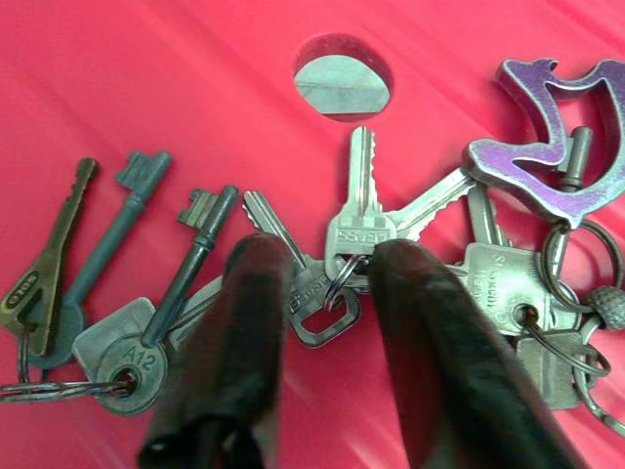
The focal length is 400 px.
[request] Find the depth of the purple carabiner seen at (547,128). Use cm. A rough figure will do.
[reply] 11 centimeters.
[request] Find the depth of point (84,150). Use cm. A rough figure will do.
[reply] 12 centimeters.
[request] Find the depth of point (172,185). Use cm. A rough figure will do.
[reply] 12 centimeters.
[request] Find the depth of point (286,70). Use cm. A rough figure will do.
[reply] 12 centimeters.
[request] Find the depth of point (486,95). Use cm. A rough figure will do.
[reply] 12 centimeters.
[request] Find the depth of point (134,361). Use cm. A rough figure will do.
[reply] 10 centimeters.
